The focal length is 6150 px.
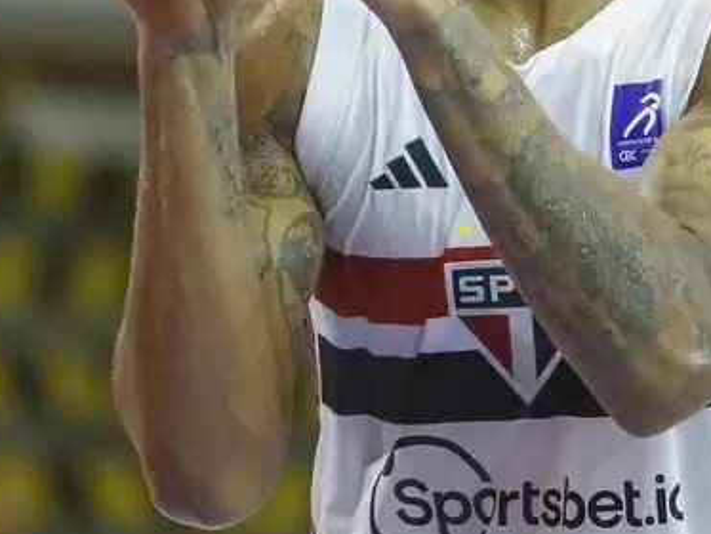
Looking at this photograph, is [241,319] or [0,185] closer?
[241,319]

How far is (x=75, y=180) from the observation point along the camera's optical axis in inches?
668

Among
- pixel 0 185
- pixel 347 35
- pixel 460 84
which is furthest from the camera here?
pixel 0 185

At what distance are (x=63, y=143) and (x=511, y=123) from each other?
1208cm

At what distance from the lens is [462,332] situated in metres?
6.71

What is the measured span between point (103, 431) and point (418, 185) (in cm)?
870

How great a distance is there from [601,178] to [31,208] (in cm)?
1070

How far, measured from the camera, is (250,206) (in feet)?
21.8

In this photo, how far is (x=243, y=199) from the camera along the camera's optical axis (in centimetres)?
656

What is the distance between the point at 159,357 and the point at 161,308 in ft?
0.18

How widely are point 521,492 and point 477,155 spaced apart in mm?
904

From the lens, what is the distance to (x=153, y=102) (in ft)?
20.8

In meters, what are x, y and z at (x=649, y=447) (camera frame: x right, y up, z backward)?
(0.32, -0.20, -6.72)

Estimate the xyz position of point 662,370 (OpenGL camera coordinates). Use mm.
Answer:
(296, -100, -5938)

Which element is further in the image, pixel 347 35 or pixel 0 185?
pixel 0 185

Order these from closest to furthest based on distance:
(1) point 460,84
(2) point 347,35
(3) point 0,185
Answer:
(1) point 460,84
(2) point 347,35
(3) point 0,185

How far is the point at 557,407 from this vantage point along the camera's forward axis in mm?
6699

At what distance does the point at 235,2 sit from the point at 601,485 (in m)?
0.70

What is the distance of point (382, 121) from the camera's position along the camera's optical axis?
22.5ft

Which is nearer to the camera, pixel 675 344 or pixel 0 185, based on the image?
pixel 675 344

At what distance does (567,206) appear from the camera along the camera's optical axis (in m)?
5.89

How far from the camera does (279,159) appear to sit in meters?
6.84

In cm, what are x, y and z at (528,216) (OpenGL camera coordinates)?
(17, 5, -588)
